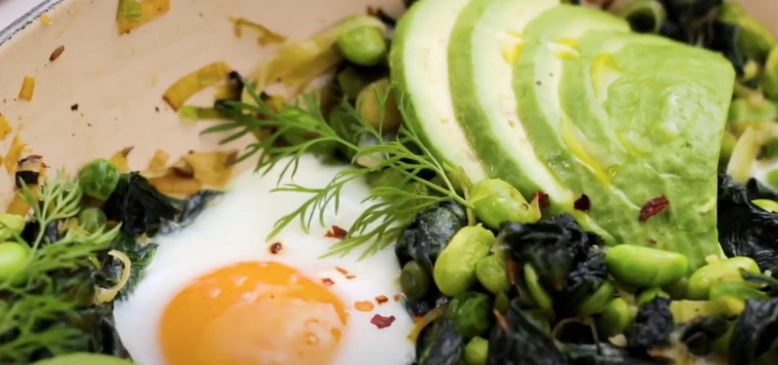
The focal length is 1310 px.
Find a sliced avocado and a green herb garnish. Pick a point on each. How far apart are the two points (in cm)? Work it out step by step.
Sliced avocado: pixel (628, 126), depth ≈ 29.6 cm
Green herb garnish: pixel (383, 157), depth ≈ 31.2 cm
Offset across the image ≈ 5.6 cm
Depth offset = 31.2 - 29.6 = 1.6 cm
Straight-line distance = √(offset across the image² + depth offset²) = √(5.6² + 1.6²) = 5.8 cm
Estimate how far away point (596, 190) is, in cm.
29.0
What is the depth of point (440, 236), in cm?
29.1
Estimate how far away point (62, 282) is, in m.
0.27
